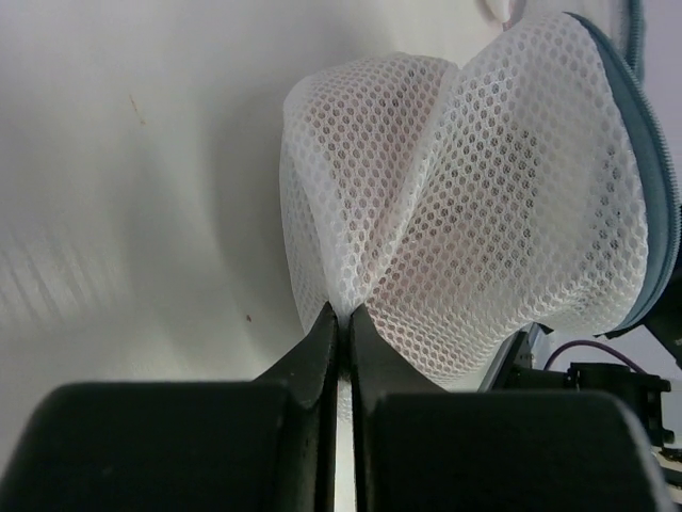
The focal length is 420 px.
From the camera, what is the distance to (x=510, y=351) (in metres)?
0.52

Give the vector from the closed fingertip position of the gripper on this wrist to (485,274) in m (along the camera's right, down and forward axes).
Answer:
(0.055, -0.012, 0.010)

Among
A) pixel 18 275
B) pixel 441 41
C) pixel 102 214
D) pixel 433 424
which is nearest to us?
pixel 433 424

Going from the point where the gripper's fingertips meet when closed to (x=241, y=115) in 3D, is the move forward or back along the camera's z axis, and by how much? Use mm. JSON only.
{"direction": "forward", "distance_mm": 46}

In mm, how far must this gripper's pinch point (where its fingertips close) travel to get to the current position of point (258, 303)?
64

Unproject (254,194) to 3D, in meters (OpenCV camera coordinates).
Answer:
(-0.044, -0.030, 0.199)

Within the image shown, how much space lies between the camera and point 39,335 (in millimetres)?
127

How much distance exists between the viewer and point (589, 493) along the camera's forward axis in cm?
2.9

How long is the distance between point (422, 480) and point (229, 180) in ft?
0.58

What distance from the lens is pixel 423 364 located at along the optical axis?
6.46 inches

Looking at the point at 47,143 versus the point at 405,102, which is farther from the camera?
the point at 405,102

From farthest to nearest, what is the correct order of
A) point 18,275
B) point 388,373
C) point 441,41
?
1. point 441,41
2. point 18,275
3. point 388,373

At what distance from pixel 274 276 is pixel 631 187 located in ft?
0.50

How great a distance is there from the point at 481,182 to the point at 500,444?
0.440ft

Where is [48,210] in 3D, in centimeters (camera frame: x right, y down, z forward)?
(-9.4, -1.5, 13.0)

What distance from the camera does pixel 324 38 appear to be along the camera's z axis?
0.25 meters

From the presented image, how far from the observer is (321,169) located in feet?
0.46

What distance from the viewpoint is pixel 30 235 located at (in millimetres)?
126

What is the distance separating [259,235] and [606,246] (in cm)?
14.5

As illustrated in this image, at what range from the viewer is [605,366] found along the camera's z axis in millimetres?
431

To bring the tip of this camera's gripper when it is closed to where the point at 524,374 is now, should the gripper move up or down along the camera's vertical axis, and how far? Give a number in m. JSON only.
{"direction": "down", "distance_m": 0.118}

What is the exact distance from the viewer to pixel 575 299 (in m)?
0.16

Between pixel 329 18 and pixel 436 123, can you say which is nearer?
pixel 436 123

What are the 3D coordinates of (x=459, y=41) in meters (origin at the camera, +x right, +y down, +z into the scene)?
(0.119, -0.229, 0.438)

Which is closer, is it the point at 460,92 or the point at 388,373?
the point at 388,373

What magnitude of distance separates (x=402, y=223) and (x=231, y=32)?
12.8cm

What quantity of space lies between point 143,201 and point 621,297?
178 mm
